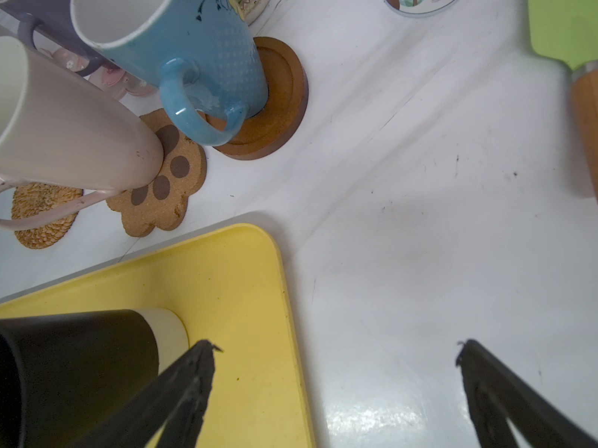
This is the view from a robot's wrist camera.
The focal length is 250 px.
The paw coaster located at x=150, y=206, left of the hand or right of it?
Left for the paw coaster located at x=150, y=206.
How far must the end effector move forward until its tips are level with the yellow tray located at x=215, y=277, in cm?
The yellow tray located at x=215, y=277 is 10.7 cm ahead.
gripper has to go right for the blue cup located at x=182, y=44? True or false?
False.
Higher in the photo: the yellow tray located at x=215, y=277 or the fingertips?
In the photo, the yellow tray located at x=215, y=277 appears higher than the fingertips.
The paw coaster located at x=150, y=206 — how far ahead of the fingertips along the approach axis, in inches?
Approximately 6.2 in.
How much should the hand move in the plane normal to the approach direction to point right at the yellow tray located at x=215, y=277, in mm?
The sideways and vertical offset from the gripper's axis to the yellow tray located at x=215, y=277 is 99 mm left and 56 mm down.
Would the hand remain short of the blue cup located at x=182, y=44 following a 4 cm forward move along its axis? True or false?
True.
